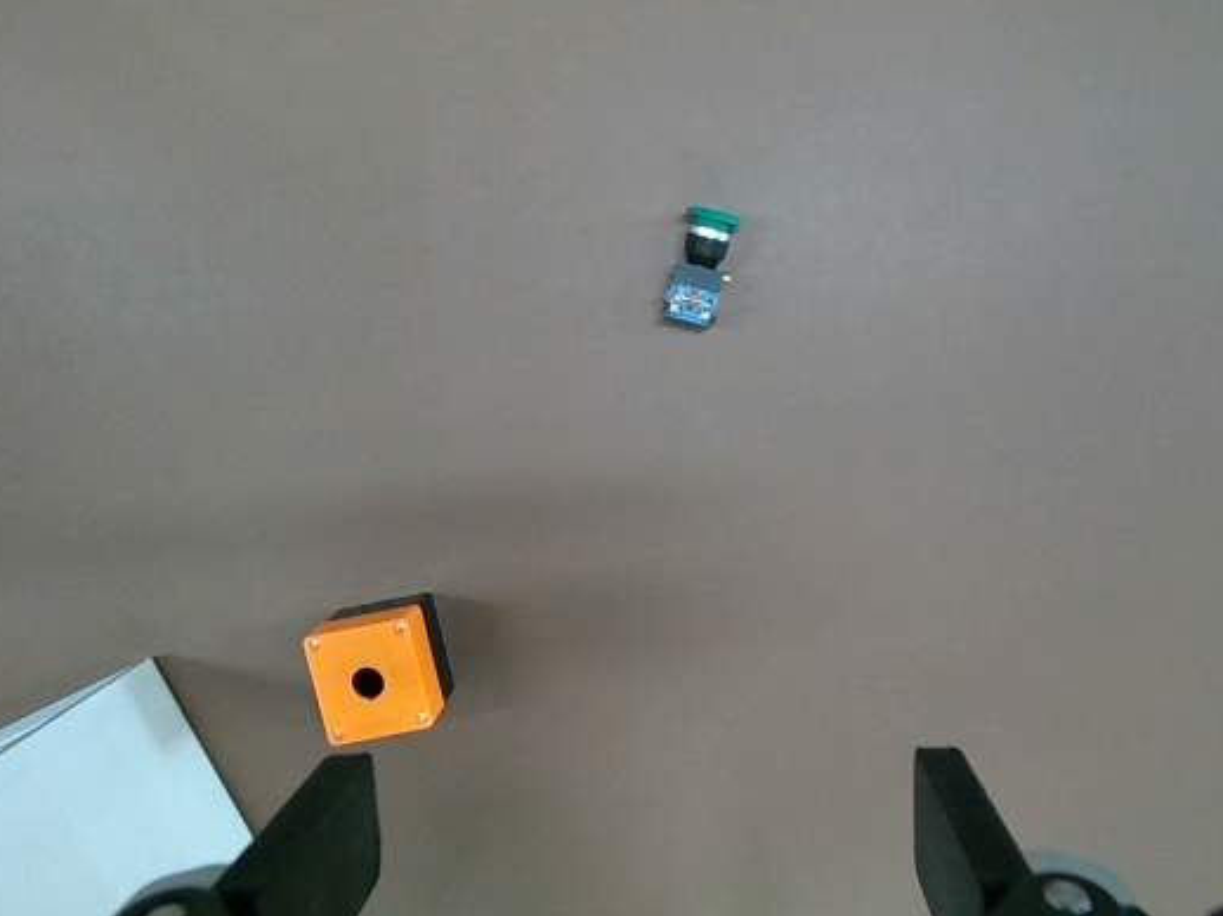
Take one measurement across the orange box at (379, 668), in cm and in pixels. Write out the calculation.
Real span ≈ 8.8 cm
Opposite edges: (364, 607), (395, 733)
Span in the image = √((395 − 364)² + (733 − 607)²) = 130 px
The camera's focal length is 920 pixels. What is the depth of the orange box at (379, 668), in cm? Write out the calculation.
Depth = focal length × real span / span in the image = 920 × 8.8 / 130 = 62.3 cm
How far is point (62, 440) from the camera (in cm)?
65.0
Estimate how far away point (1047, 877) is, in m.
0.108
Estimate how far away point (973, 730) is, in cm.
69.4
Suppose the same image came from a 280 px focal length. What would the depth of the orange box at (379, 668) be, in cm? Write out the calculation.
Depth = focal length × real span / span in the image = 280 × 8.8 / 130 = 19.0 cm
